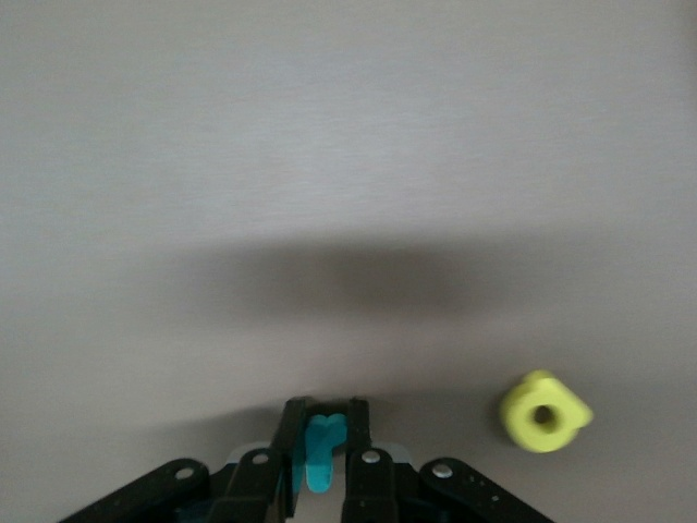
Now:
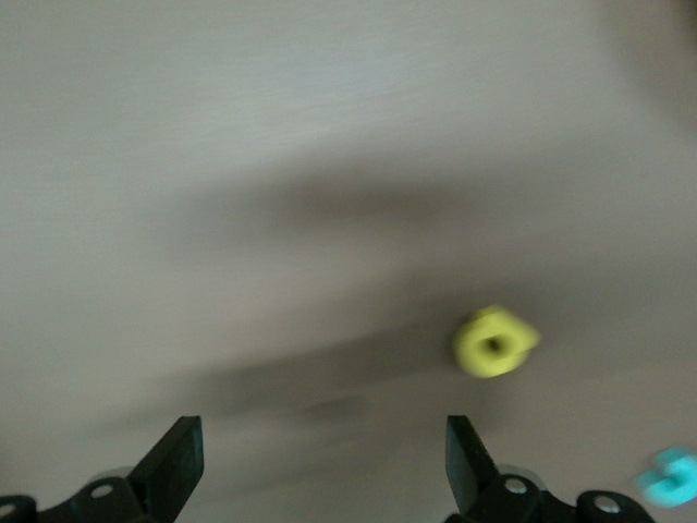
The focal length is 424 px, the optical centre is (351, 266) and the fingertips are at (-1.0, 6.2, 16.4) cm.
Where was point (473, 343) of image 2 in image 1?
[523, 410]
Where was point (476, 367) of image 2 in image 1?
[526, 439]
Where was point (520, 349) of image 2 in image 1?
[572, 425]
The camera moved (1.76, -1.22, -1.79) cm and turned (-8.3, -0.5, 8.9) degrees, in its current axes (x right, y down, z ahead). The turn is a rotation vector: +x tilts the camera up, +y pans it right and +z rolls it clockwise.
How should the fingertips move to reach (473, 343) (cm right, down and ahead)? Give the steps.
Match in image 1: (523, 410)
Lens distortion: small
Corrected for the turn = (523, 410) rotated by (8.3, 0.5, -8.9) degrees = (537, 318)
Disparity in x = 537 - 473 = 64 px
Pixels from centre = 537 - 351 = 186 px
Depth = (focal length · move right - pixels from centre · move ahead) / disparity = (424 · 1.76 - 186 · (-1.79)) / 64 = (746.24 - (-332.94)) / 64 = 1079.18 / 64 = 16.9 cm
Right of the camera = (x - centre x) · depth / focal length = (473 - 351) · 16.9 / 424 = 4.9 cm
Down from the camera = (y - centre y) · depth / focal length = (343 - 266) · 16.9 / 424 = 3.1 cm
Offset = (right, down, depth) - fingertips = (4.9, 3.1, 16.9) - (-1.0, 6.2, 16.4) = (5.9, -3.1, 0.5) cm
Would the fingertips close on that exact spot? no
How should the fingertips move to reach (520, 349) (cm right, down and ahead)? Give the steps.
Match in image 1: (572, 425)
Lens distortion: small
Corrected for the turn = (572, 425) rotated by (8.3, 0.5, -8.9) degrees = (585, 324)
Disparity in x = 585 - 520 = 65 px
Pixels from centre = 585 - 351 = 234 px
Depth = (focal length · move right - pixels from centre · move ahead) / disparity = (424 · 1.76 - 234 · (-1.79)) / 65 = (746.24 - (-418.86)) / 65 = 1165.1 / 65 = 17.9 cm
Right of the camera = (x - centre x) · depth / focal length = (520 - 351) · 17.9 / 424 = 7.1 cm
Down from the camera = (y - centre y) · depth / focal length = (349 - 266) · 17.9 / 424 = 3.5 cm
Offset = (right, down, depth) - fingertips = (7.1, 3.5, 17.9) - (-1.0, 6.2, 16.4) = (8.1, -2.7, 1.5) cm
Would the fingertips close on that exact spot? no
